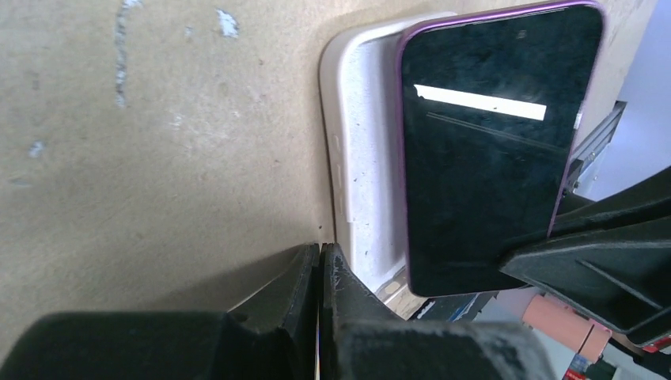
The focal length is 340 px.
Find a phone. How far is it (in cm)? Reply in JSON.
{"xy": [494, 67], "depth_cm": 12.1}
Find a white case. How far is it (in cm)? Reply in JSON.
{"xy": [357, 66], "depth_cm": 11.9}
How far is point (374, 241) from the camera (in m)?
0.166
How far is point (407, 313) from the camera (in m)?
0.265
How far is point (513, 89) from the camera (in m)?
0.126
